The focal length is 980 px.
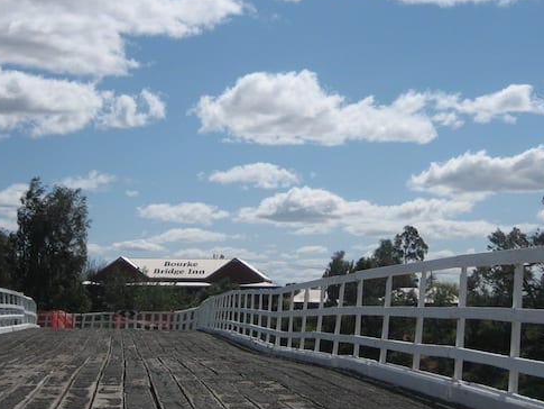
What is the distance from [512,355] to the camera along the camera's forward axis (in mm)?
8009

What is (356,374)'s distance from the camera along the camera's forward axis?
1203cm

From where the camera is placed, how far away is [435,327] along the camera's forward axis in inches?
1205

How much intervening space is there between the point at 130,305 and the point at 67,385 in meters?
66.6

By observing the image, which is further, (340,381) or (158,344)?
(158,344)

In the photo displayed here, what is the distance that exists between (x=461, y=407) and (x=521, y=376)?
42.4 ft

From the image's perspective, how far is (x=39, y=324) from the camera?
174 feet

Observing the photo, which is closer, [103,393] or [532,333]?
[103,393]

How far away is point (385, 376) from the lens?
435 inches

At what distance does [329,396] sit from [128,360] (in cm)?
543

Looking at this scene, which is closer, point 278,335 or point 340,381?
point 340,381

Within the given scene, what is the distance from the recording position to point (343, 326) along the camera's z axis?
34.5m

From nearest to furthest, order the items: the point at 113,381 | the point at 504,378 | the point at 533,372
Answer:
1. the point at 533,372
2. the point at 113,381
3. the point at 504,378

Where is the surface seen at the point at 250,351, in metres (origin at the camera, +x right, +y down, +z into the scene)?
(-0.42, 2.86, 19.24)

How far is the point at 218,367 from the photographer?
12445mm

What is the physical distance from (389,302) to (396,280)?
2447cm

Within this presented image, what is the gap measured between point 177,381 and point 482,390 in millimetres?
3347

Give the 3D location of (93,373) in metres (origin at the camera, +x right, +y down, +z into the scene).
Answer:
(-2.02, 1.91, 11.11)

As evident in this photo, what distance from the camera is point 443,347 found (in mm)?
9738

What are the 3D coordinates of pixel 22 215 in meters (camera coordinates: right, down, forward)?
(-19.24, 0.83, 75.20)

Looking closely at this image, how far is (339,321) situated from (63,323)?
3716cm

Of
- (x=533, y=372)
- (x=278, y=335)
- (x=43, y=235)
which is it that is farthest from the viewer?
(x=43, y=235)

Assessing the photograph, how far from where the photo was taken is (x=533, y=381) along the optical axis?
2059cm
